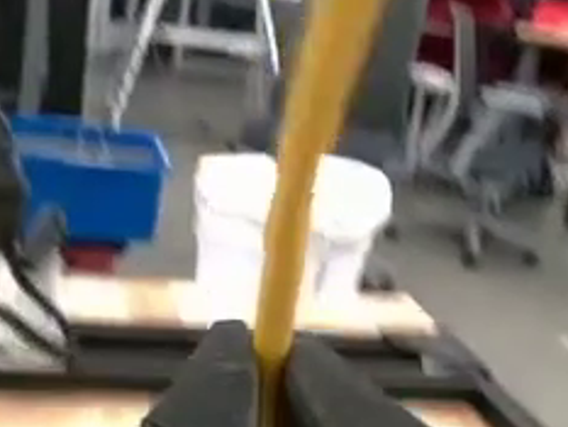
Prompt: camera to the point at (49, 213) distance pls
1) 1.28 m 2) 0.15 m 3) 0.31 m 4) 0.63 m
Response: 4

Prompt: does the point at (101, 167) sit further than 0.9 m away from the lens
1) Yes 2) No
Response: 1

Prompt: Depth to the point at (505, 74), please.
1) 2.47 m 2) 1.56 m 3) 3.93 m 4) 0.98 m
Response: 3

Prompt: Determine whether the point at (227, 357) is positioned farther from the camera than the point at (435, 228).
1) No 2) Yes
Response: 1

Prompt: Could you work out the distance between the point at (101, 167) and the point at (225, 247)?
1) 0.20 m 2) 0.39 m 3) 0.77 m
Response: 2

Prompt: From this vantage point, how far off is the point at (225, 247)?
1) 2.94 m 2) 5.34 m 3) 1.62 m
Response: 3

